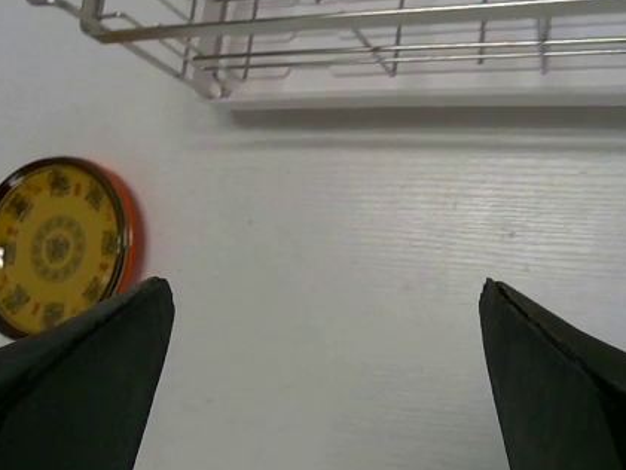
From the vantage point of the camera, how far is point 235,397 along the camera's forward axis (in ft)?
1.39

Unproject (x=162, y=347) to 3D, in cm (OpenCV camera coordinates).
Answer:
(-3.7, 2.8, 14.8)

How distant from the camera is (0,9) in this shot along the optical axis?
0.58 meters

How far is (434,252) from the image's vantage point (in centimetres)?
37.7

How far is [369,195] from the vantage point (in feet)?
1.31

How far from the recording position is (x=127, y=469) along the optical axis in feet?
0.41

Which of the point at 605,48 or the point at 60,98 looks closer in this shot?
the point at 605,48

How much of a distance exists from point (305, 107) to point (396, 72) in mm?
66

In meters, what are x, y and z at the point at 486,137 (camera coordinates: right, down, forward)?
(0.113, -0.063, 0.372)

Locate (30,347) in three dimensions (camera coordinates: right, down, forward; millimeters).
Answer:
(-47, 19, 101)

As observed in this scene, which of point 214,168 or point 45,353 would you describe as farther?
point 214,168

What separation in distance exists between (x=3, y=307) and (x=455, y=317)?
1.208 feet

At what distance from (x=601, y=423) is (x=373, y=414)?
315mm

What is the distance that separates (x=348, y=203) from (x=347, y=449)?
0.17 metres

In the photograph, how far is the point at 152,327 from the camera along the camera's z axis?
0.14m

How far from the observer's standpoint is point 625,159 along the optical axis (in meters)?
0.34

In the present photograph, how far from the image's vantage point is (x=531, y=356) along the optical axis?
0.359ft

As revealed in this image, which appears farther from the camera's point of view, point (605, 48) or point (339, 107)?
point (339, 107)

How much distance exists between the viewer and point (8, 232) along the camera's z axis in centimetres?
50.8

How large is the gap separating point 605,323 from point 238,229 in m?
0.26

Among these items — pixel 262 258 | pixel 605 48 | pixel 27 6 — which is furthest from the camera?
pixel 27 6

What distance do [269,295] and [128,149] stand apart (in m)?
0.18

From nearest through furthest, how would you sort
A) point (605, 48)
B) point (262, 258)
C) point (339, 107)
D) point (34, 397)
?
point (34, 397)
point (605, 48)
point (339, 107)
point (262, 258)
